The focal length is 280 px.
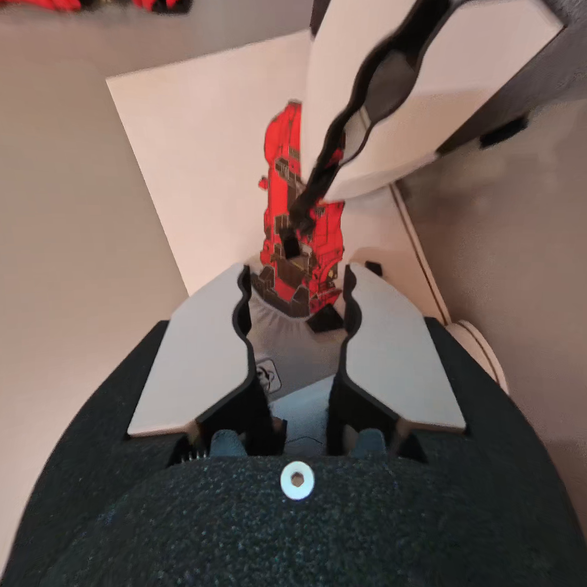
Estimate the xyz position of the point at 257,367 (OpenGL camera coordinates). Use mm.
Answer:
(-18, -38, -147)

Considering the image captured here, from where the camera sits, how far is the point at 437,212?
6.34 inches

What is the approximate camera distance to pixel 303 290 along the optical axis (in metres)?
0.152

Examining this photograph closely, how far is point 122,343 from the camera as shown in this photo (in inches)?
5.61

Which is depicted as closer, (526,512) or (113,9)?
(526,512)

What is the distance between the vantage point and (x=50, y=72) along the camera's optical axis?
14.5 cm

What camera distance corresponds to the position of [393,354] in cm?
7.9

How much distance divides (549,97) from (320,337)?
0.408 feet

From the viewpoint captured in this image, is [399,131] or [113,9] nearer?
[399,131]

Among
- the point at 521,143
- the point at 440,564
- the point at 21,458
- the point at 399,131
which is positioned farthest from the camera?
the point at 521,143

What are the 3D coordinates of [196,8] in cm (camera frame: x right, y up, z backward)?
(-5.4, 16.0, -15.3)

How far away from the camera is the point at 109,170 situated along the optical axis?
14.6 centimetres

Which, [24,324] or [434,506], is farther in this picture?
[24,324]

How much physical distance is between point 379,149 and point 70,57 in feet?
0.554

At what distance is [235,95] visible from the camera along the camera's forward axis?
0.153 meters

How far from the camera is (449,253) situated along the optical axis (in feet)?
0.527

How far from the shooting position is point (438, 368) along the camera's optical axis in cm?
7.5

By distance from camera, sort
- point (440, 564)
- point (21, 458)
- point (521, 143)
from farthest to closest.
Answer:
point (521, 143) → point (21, 458) → point (440, 564)

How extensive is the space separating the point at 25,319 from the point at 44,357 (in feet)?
0.067

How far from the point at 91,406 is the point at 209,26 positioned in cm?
19.6

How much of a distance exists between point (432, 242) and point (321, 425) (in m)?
0.118

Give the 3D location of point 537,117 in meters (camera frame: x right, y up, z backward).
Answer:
(0.154, 0.111, -0.170)

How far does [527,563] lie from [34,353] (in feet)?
0.608
